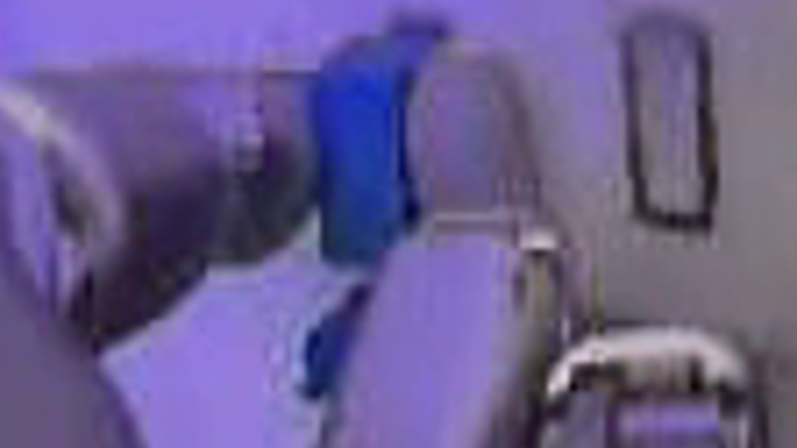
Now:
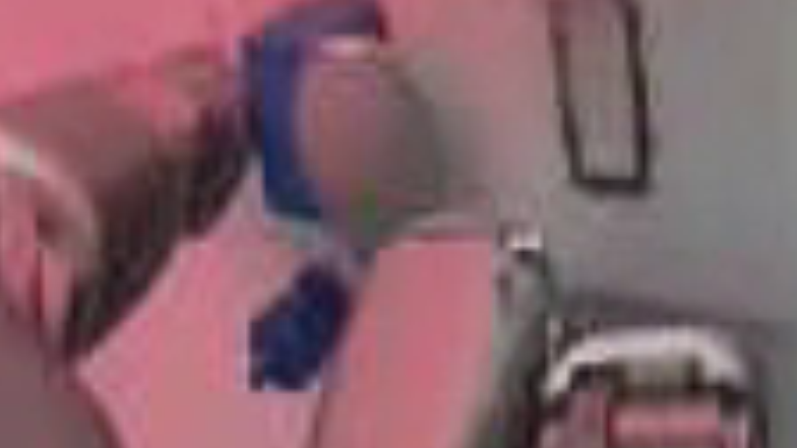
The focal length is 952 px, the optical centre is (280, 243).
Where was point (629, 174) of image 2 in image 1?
[694, 209]
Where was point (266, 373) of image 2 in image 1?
[315, 384]
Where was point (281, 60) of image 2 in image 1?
[349, 84]
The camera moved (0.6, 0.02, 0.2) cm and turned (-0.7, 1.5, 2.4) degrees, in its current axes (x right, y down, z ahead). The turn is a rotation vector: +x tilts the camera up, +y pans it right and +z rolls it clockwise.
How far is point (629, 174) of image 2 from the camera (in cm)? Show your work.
In image 1: (694, 209)
Lens distortion: too large to triangulate
Depth ≈ 11.4 cm
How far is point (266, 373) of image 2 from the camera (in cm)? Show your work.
In image 1: (315, 384)
Lens distortion: too large to triangulate
Depth ≈ 16.3 cm
